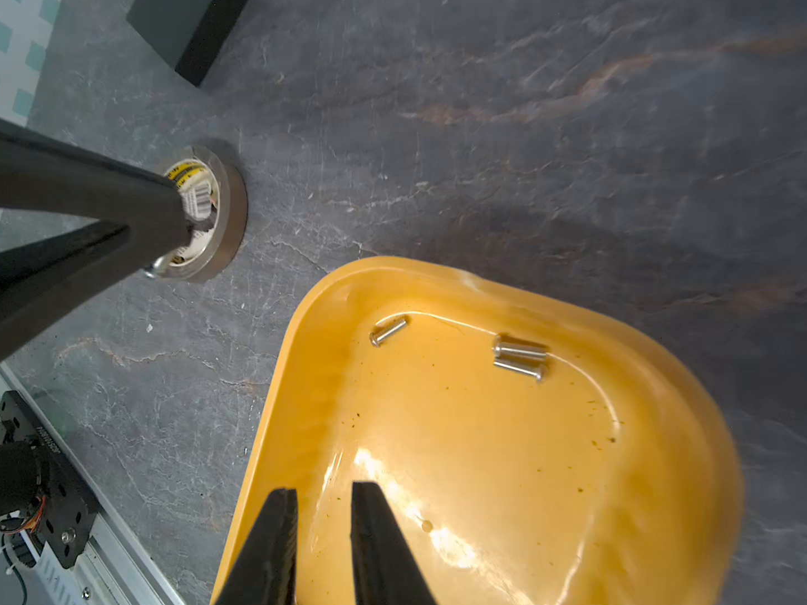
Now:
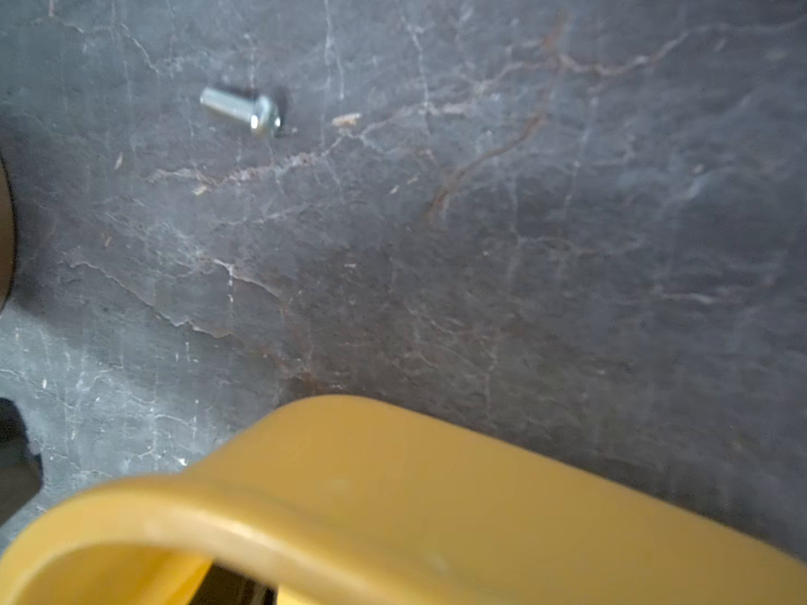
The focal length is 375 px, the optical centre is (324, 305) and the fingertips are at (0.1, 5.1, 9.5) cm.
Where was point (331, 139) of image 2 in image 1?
[414, 191]
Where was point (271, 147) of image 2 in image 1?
[387, 193]
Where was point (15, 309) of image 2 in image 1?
[234, 266]
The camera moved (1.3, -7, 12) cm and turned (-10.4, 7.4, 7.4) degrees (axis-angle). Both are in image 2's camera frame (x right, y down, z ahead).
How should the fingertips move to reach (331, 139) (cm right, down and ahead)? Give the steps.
In image 1: (414, 191)
Lens distortion: small, but non-square pixels can throw off triangulation
Estimated depth ≈ 9.7 cm
Right of the camera ≈ 0.2 cm
Down from the camera ≈ -4.0 cm
Offset = (right, down, depth) - fingertips = (0.2, -4.0, 9.7) - (0.1, 5.1, 9.5) = (0.1, -9.1, 0.2) cm
Between the fingers? no
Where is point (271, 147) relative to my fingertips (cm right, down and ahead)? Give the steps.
In image 1: (387, 193)
Lens distortion: small
With the camera's turn undone = (387, 193) rotated by (10.4, -7.4, -7.4) degrees = (320, 111)
Shift in x = 320 - 271 = 49 px
Pixels from centre = 320 - 324 = -4 px
Depth = (focal length · move right - pixels from centre · move ahead) / shift = (375 · 1.3 - (-4) · 12) / 49 = (487.5 - (-48)) / 49 = 535.5 / 49 = 10.9 cm
Right of the camera ≈ -1.5 cm
Down from the camera ≈ -4.3 cm
Offset = (right, down, depth) - fingertips = (-1.5, -4.3, 10.9) - (0.1, 5.1, 9.5) = (-1.6, -9.4, 1.4) cm
Between the fingers? no
